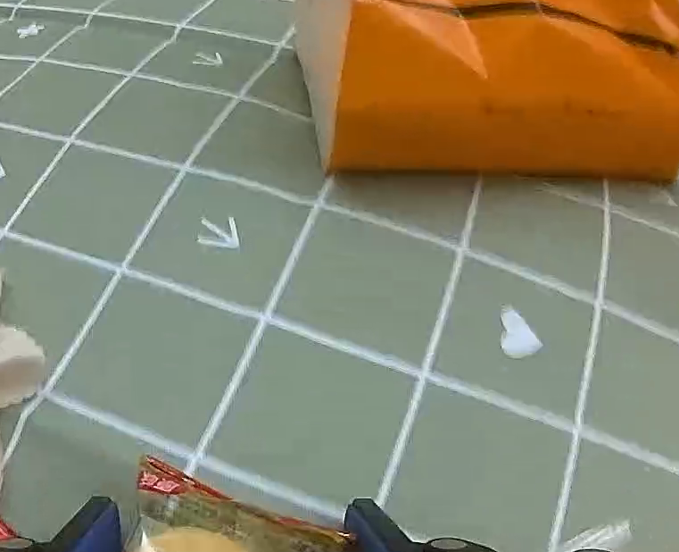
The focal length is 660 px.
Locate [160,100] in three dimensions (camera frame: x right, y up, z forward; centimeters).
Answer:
(-7.0, 7.3, 25.8)

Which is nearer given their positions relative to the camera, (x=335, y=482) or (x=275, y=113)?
(x=335, y=482)

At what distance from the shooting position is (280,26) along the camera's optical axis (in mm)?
297

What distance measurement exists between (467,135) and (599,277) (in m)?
0.066

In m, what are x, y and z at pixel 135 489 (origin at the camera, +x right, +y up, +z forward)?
(-0.053, -0.055, 0.161)

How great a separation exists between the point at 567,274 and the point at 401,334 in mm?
66

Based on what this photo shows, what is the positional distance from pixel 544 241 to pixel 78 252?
0.159m

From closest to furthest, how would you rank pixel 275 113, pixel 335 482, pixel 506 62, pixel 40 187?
1. pixel 335 482
2. pixel 506 62
3. pixel 40 187
4. pixel 275 113

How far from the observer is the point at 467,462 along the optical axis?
0.177 meters

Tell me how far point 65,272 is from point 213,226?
0.051 m

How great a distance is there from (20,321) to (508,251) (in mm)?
161

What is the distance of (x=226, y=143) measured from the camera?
0.244 meters

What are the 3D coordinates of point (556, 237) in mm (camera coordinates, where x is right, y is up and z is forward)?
(78, 15, 230)

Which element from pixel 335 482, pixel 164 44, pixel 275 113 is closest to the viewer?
pixel 335 482

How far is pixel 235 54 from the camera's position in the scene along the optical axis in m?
0.282

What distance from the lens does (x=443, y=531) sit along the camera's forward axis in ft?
0.538

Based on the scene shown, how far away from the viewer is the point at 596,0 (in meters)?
0.213

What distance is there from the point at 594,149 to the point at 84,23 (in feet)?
0.784

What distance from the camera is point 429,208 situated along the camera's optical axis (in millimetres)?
231

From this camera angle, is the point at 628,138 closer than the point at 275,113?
Yes

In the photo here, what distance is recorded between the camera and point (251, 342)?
19.3 centimetres

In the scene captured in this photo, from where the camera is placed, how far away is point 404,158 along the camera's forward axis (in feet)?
0.750
